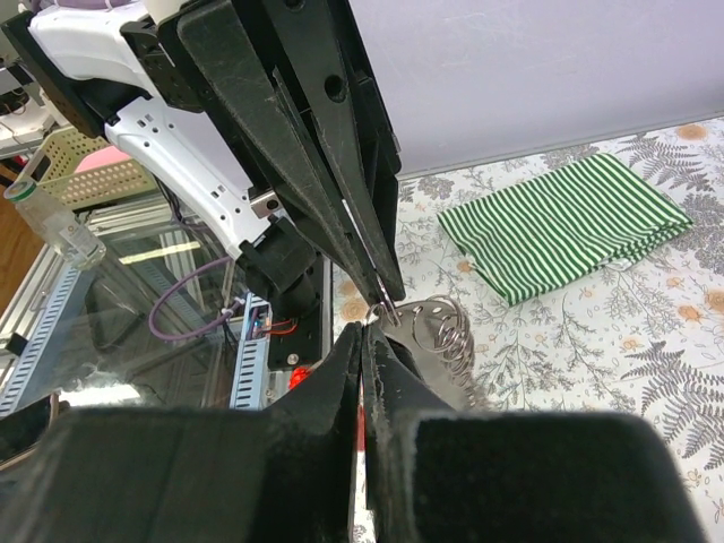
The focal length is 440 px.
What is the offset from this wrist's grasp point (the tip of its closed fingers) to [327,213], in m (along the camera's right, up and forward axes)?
(-0.013, 0.042, 0.012)

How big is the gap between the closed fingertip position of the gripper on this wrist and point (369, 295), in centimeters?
1.9

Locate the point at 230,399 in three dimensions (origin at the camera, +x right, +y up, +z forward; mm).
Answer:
(-172, -157, 560)

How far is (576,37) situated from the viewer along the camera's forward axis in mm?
655

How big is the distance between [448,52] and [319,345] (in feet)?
1.558

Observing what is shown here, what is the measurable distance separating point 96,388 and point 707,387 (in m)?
0.749

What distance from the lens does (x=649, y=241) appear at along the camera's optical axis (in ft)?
1.828

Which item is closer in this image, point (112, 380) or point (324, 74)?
point (324, 74)

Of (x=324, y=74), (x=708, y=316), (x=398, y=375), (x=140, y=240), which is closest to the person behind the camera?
(x=398, y=375)

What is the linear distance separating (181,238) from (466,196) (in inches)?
19.78

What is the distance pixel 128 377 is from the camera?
61.8 cm

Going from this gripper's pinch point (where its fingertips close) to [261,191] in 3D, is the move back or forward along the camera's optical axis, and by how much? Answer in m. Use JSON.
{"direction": "forward", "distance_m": 0.070}

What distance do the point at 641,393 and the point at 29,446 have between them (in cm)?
73.4

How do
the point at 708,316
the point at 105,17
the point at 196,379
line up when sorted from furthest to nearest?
the point at 196,379 → the point at 708,316 → the point at 105,17

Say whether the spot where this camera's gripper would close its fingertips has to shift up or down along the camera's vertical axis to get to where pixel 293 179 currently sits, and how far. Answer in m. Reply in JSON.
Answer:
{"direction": "up", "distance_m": 0.054}

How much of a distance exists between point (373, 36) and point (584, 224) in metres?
0.402

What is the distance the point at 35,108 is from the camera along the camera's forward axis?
115.3cm

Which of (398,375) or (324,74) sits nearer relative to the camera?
(398,375)

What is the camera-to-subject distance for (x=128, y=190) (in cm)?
90.3

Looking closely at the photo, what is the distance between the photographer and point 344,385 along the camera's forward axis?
0.300 ft

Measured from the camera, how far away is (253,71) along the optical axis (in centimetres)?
15.5

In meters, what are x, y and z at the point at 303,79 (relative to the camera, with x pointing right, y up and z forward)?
(-0.022, 0.070, 0.157)

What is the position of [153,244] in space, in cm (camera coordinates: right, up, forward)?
(-38.5, 5.7, 79.9)

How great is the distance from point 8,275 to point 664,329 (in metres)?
2.295

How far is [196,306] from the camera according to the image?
0.675 meters

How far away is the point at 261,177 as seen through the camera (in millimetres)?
213
